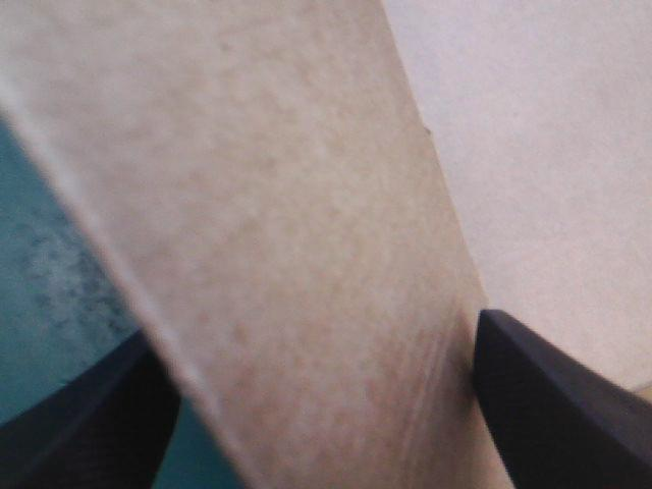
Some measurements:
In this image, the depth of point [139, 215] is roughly 5.5 cm.
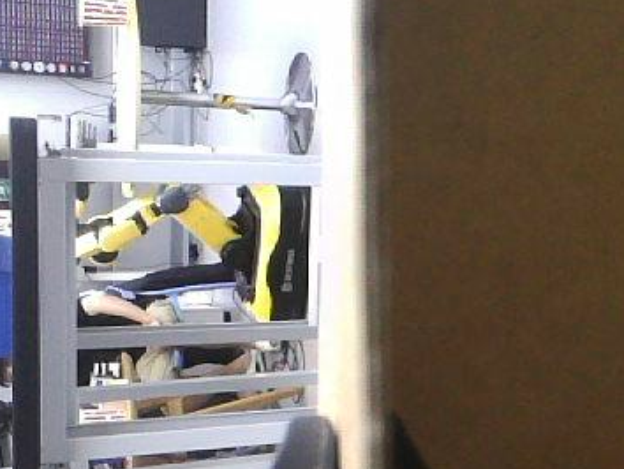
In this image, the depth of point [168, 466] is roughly 186.4 cm.
